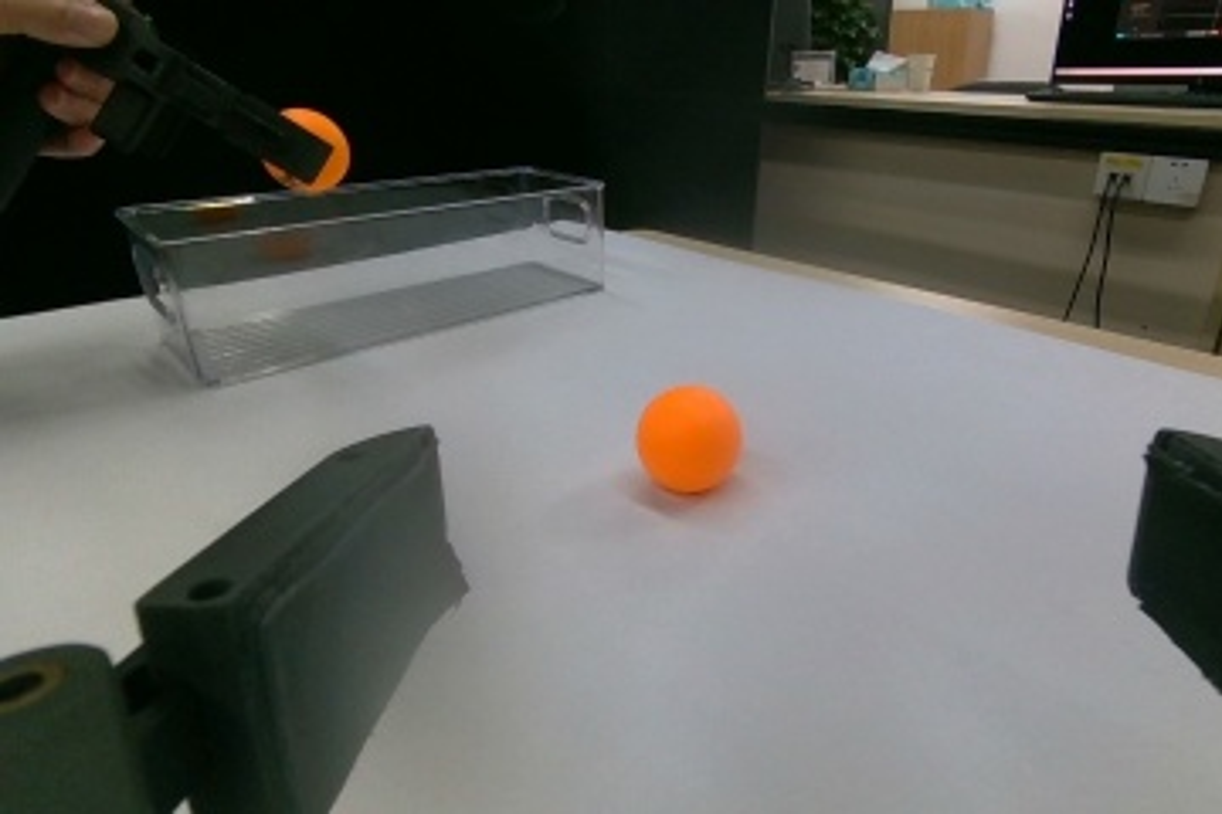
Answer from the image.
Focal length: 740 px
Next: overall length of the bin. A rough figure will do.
~25 cm
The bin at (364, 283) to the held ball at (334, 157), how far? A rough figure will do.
~7 cm
